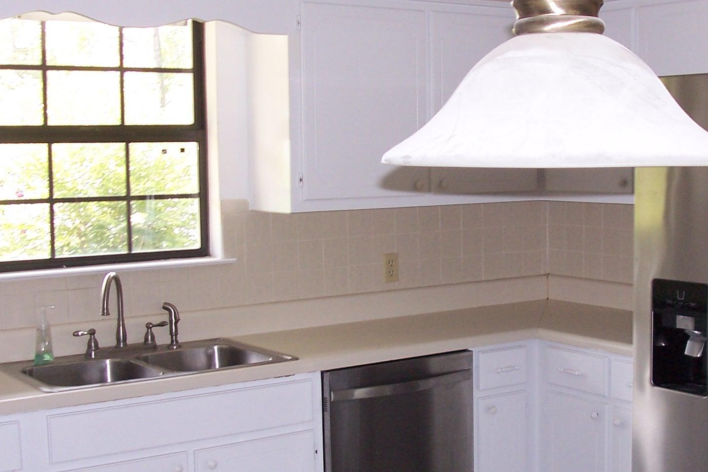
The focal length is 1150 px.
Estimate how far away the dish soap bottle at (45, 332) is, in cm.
368.3
